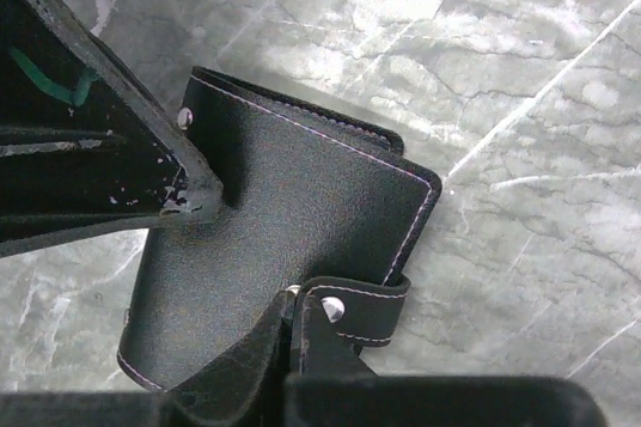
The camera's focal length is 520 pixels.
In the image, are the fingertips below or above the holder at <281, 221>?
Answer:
In the image, the fingertips are below the holder at <281, 221>.
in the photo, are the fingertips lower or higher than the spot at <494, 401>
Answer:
In the photo, the fingertips appear higher than the spot at <494, 401>.
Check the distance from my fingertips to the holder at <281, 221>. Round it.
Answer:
Looks like 3 centimetres.
